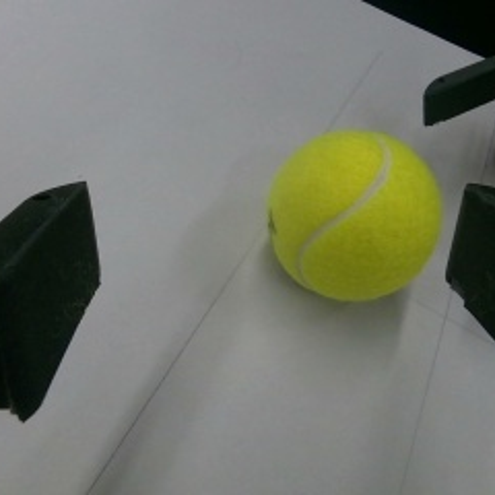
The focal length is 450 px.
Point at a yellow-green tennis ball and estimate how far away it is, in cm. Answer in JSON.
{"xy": [355, 207], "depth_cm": 14.8}
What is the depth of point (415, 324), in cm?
19.9
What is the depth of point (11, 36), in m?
0.243
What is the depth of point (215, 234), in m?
0.200
